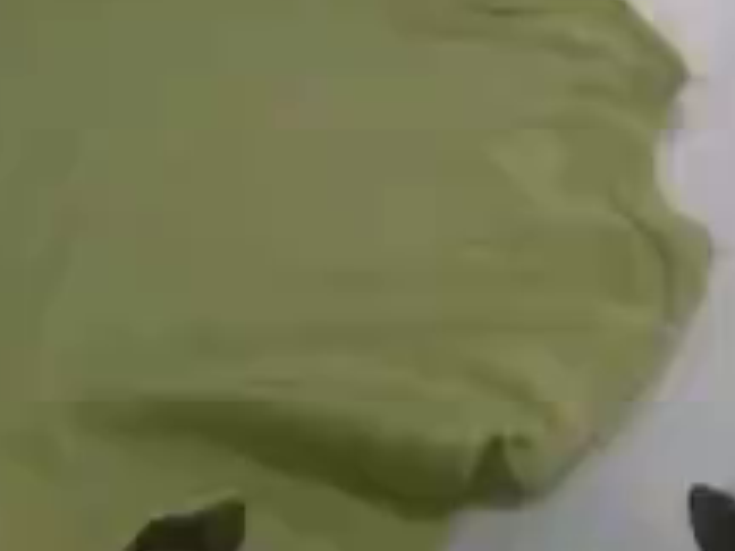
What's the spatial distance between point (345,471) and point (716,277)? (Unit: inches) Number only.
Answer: 5.6
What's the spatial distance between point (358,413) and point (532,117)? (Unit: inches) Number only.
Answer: 7.8
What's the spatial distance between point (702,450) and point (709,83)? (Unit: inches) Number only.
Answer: 9.2
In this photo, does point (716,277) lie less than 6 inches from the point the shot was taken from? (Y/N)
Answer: N
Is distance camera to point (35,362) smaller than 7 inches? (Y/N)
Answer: N
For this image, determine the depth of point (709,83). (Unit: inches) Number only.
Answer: 18.6
